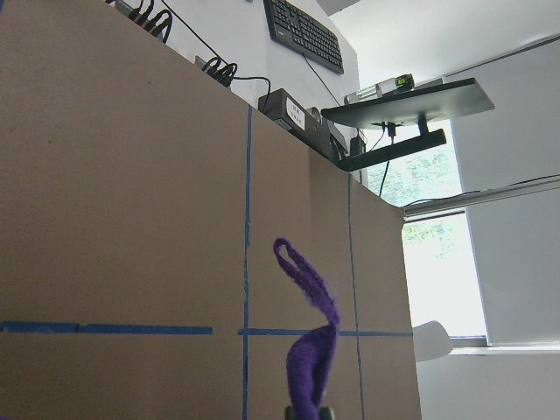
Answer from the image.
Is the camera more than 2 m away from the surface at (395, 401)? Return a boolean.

False

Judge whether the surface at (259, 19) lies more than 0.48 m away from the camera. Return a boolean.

True

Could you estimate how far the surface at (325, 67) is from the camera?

Approximately 1.354 m.

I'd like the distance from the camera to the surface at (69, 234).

It's roughly 0.421 m from the lens.

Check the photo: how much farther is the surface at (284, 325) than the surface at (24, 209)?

It's 0.316 m farther away.

